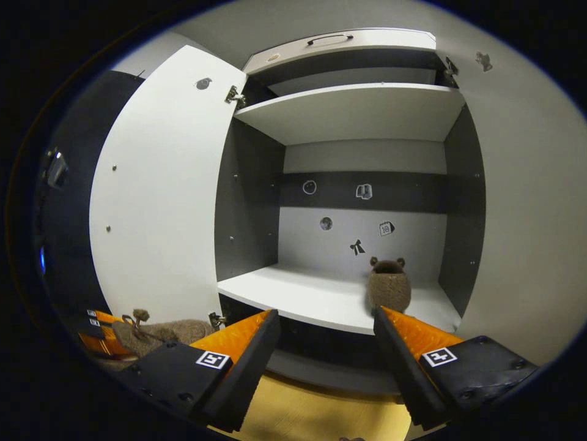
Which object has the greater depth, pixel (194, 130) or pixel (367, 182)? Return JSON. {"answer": "pixel (367, 182)"}
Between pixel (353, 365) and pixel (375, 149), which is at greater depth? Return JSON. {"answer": "pixel (375, 149)"}
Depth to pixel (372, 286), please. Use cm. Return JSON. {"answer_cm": 28.3}
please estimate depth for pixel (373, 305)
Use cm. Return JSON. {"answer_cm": 27.8}
